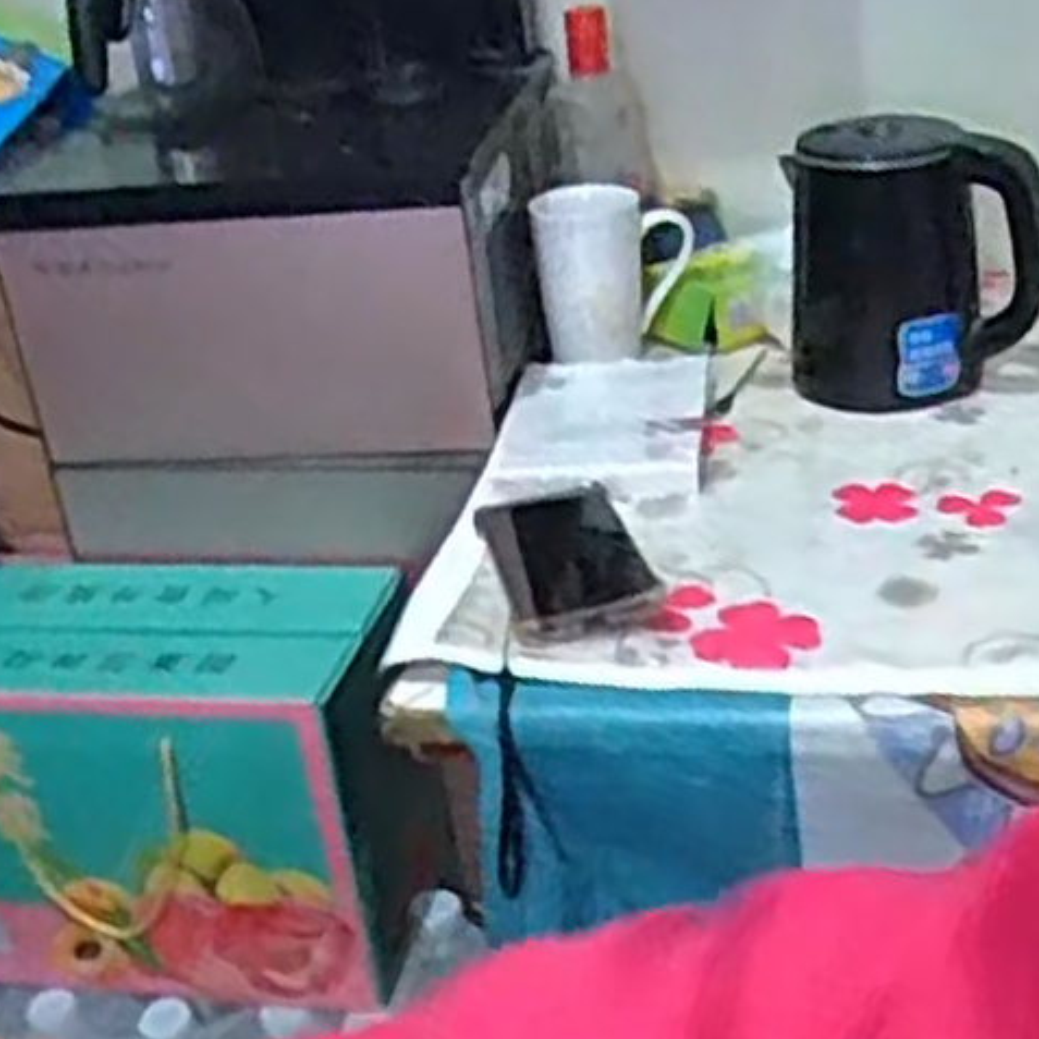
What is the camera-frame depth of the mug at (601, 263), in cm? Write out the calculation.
Edges: (608, 184), (608, 363)
Actual size across the view ≈ 12.9 cm
Size in pixels = 363 - 184 = 179 px
Focal length ≈ 1630 px
Depth = focal length * actual size / size in pixels = 1630 * 12.9 / 179 = 117.5 cm
